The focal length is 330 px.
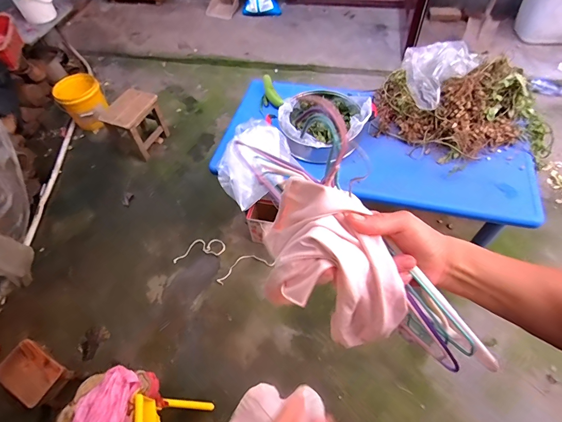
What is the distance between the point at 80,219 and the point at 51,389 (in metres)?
0.799

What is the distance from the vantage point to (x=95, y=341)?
1.343 metres

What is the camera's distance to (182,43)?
234.5cm

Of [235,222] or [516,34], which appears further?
[516,34]

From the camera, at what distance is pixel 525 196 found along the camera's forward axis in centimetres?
108.3

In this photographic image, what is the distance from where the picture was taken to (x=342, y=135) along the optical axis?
1269mm

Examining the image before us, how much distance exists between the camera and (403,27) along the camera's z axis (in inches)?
82.15

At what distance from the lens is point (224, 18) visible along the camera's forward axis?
2466 mm

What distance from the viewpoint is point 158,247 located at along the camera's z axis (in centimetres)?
156.9

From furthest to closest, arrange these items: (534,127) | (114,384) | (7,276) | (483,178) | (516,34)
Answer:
(516,34), (7,276), (534,127), (483,178), (114,384)

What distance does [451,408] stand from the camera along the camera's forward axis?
1154mm

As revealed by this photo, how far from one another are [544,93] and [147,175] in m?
2.329

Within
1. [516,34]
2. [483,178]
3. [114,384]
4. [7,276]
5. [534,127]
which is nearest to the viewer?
[114,384]

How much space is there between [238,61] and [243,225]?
1221mm

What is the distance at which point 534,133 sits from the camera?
1.255 metres

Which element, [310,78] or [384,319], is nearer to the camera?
[384,319]

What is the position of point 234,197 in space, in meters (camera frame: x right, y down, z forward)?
(-0.162, -0.048, 1.160)

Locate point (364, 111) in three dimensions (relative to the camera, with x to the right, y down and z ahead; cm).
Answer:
(30.2, -36.0, 120.1)

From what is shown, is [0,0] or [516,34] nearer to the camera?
[0,0]

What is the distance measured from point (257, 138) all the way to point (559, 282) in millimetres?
954

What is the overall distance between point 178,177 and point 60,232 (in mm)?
624

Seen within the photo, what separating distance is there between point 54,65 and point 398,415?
256.4 centimetres

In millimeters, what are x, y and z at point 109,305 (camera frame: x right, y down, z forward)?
(-742, 410, 1431)
